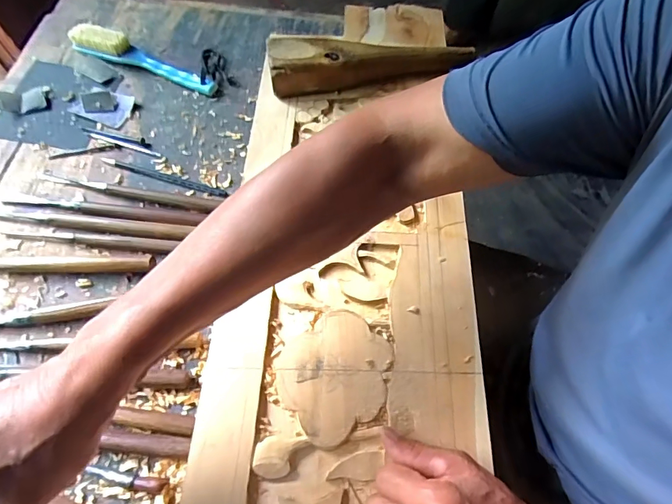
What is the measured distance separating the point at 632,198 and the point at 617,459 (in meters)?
0.180

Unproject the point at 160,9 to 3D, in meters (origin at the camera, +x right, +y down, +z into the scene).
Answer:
(-0.277, -0.389, 0.719)

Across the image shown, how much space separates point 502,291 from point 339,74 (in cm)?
35.9

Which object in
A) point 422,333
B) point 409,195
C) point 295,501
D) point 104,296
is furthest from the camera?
point 104,296

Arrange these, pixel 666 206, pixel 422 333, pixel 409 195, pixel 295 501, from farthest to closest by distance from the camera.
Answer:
pixel 422 333
pixel 295 501
pixel 409 195
pixel 666 206

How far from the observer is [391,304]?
432 mm

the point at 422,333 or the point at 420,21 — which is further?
the point at 420,21

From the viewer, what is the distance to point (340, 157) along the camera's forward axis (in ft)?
0.954

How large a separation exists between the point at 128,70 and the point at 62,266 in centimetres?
31.6

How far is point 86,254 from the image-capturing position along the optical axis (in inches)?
20.12

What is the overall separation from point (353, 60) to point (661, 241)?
418mm

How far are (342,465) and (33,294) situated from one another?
14.75 inches

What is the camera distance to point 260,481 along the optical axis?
0.365m

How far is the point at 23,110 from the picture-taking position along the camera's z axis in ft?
1.985

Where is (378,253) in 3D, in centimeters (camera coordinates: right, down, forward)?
(4.7, 0.2, 45.8)

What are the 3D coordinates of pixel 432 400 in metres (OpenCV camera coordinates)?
(0.088, 0.136, 0.386)

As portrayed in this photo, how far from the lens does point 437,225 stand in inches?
18.43

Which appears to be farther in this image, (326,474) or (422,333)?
(422,333)

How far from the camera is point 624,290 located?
0.271 metres

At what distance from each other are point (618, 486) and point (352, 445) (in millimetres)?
205

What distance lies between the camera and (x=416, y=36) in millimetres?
653

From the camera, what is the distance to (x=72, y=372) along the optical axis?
0.267 m

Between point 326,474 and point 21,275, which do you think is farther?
point 21,275
